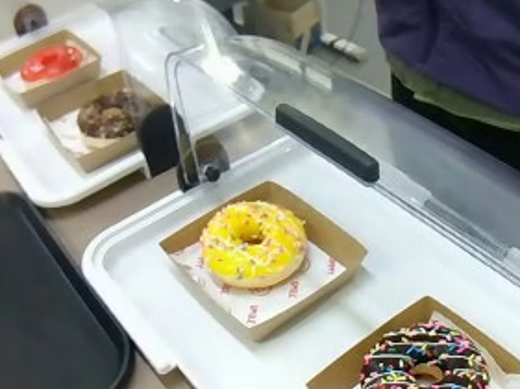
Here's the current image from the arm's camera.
Prompt: In a top-bottom mirrored copy of this photo, which side shows the chocolate donut at x=424, y=378, right or left?
Response: right

Prompt: If you slide a card upward over the picture from the bottom, which of the chocolate donut at x=424, y=378 or the yellow donut at x=252, y=243 disappears sooner?
Response: the chocolate donut

Prompt: To nest the chocolate donut at x=424, y=378 onto the yellow donut at x=252, y=243, which horizontal direction must the chocolate donut at x=424, y=378 move as the camera sees it: left or right?
Response: left

Prompt: Which image direction, left or right, takes a centred tool toward the small square carton at x=30, y=91?
Response: left

